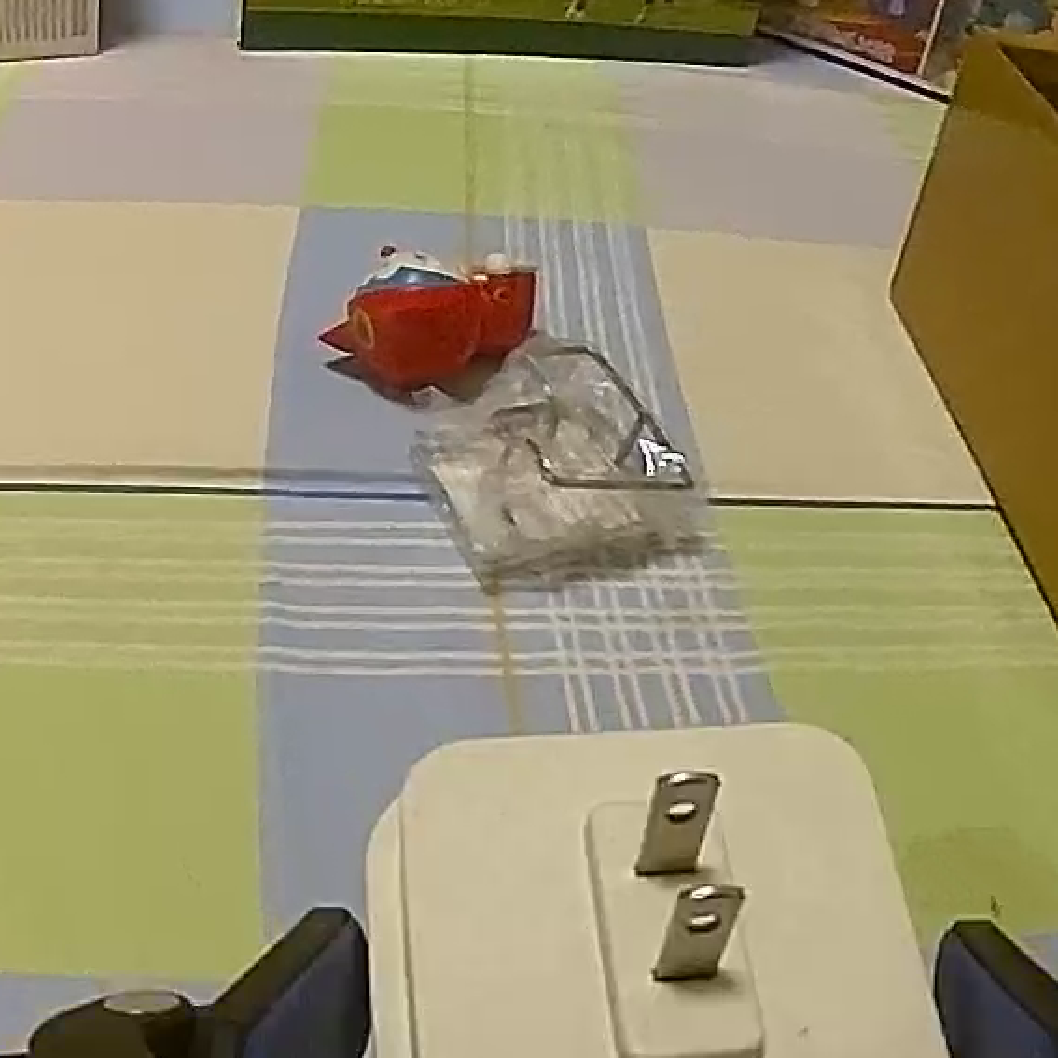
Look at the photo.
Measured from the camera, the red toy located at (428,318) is 442 millimetres away.
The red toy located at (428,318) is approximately 42 millimetres in width.
